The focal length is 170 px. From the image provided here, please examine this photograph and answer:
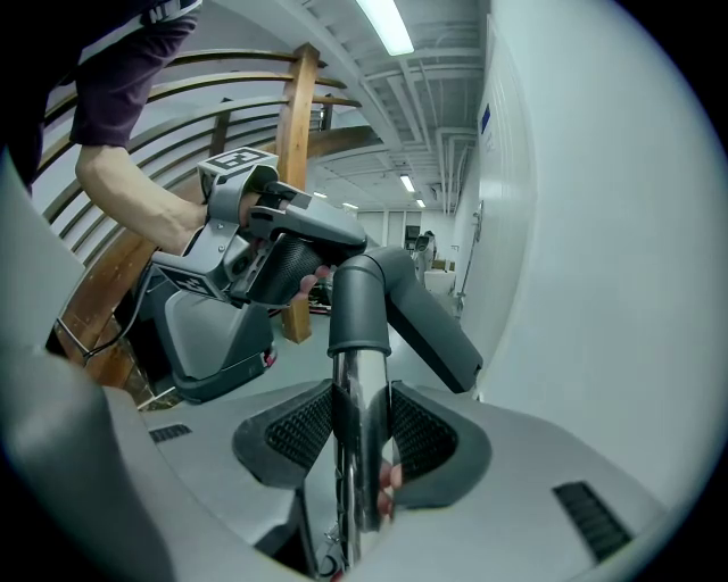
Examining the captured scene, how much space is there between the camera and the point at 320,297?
194.4 centimetres

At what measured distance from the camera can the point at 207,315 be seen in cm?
62.3

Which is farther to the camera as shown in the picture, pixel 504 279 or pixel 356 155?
pixel 356 155

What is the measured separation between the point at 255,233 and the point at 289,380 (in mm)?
1049

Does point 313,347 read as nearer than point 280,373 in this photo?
No

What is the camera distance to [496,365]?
0.579 m

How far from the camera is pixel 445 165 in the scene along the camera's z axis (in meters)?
2.594

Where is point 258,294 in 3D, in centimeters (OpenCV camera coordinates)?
(-9.6, 0.1, 14.4)

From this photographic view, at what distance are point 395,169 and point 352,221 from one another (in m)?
4.411

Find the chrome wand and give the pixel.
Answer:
(362, 455)

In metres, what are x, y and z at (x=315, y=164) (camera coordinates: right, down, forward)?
(-1.084, -2.985, 3.291)

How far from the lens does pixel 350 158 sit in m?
3.021

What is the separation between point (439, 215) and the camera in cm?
479.3

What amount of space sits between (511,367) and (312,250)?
707 mm

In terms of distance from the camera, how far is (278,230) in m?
0.139

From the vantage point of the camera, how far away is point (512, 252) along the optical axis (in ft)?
1.994

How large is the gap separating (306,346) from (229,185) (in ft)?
4.395

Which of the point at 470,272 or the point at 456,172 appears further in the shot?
the point at 456,172
